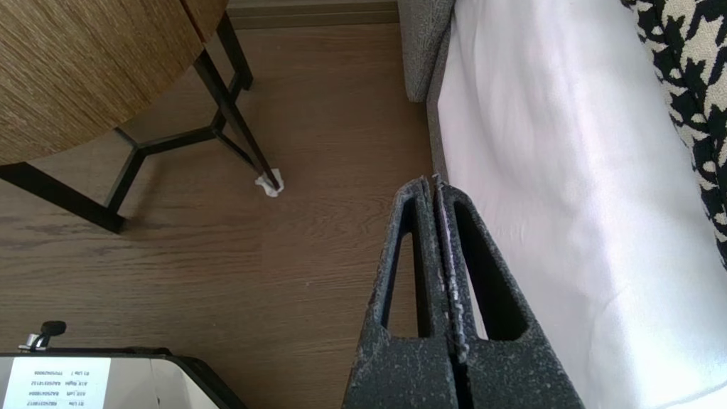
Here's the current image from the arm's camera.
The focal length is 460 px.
Compared with the bed located at (568, 163), is the spot at (342, 122) closer to the camera? Write 1 for yes and 0 for no.

0

For the spot at (715, 392) and the spot at (205, 338), whose distance to the camera is larger?

The spot at (205, 338).

what is distance of the spot at (121, 190) to the camera

0.750 metres.

Depth estimate for the spot at (602, 107), please.

0.184 metres.

